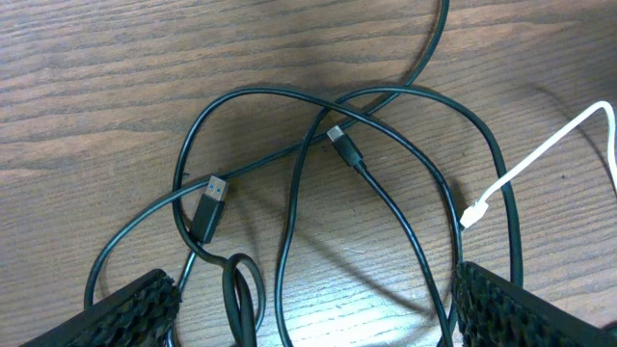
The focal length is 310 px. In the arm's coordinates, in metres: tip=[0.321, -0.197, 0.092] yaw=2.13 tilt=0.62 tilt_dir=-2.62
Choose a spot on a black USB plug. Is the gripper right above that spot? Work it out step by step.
Black USB plug: at (208, 212)
Going straight down, the gripper lands at: (304, 255)
Gap right in the picture ≈ -0.056 m
Gap up in the picture ≈ 0.025 m
Picture right, in the arm's axes = (cos(yaw), sin(yaw)) = (cos(2.13), sin(2.13)) = (-0.531, 0.848)
Picture up, in the arm's axes = (-sin(yaw), cos(yaw)) = (-0.848, -0.531)
Move = gap right × picture right + gap up × picture up = -0.056 × (-0.531, 0.848) + 0.025 × (-0.848, -0.531) = (0.009, -0.061) m
Goal = tip + move = (0.321, -0.197) + (0.009, -0.061) = (0.330, -0.258) m
Distance to move = √(0.009² + (-0.061)²) = 0.062 m
Lined up (within 0.02 m)? 0.062 ≥ 0.02, so no
